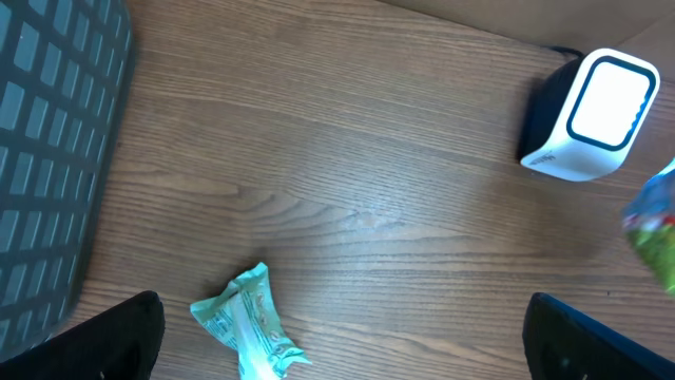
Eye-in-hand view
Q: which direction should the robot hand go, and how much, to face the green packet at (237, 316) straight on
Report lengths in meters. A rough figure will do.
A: Left 0.09 meters, down 0.17 meters.
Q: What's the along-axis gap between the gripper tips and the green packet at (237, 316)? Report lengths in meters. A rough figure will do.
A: ~0.16 meters.
